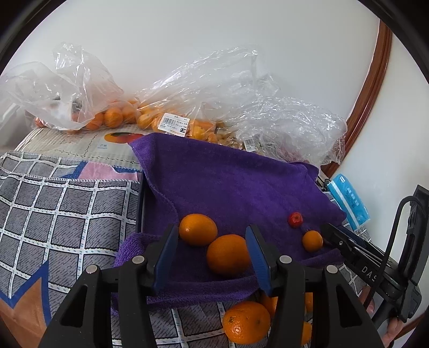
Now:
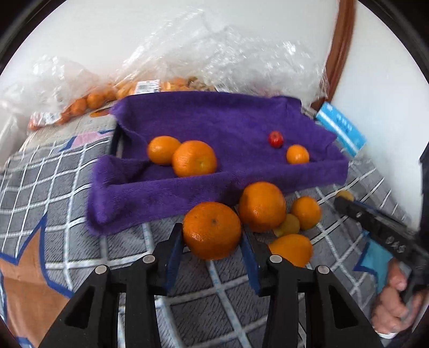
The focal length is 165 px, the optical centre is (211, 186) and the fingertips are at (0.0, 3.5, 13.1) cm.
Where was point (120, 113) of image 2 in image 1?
[146, 160]
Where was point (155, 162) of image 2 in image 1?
[185, 241]
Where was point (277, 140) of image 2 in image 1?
[297, 221]
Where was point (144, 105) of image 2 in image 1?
[170, 151]
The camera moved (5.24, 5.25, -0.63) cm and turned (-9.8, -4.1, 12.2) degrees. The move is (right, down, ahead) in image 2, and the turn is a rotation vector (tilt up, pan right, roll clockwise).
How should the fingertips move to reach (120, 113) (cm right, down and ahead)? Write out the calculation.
Match in image 1: (146, 160)
Lens distortion: too large to triangulate
Depth by eye ≈ 17.7 cm
Right of the camera ≈ -11.9 cm
Down from the camera ≈ -9.5 cm
From the fingertips = (right, down, depth) − fingertips = (-11.9, -9.5, 17.7) − (0.0, 3.5, 13.1) = (-11.9, -13.0, 4.6) cm
Would the fingertips close on that exact spot? no
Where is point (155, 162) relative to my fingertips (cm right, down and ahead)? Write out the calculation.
Match in image 1: (185, 241)
Lens distortion: small
Without the rotation = (185, 241) rotated by (9.8, 4.1, -12.2) degrees = (206, 214)
Shift in y = 214 − 162 = 52 px
Pixels from centre = 214 − 186 = 28 px
Depth = (focal length × move down − pixels from centre × move ahead) / shift = (165 × 5.25 − 28 × (-0.63)) / 52 = (866.25 − (-17.64)) / 52 = 883.89 / 52 = 17.0 cm
Right of the camera ≈ -6.1 cm
Down from the camera ≈ -2.6 cm
From the fingertips = (right, down, depth) − fingertips = (-6.1, -2.6, 17.0) − (0.0, 3.5, 13.1) = (-6.1, -6.1, 3.9) cm
Would the fingertips close on that exact spot? no
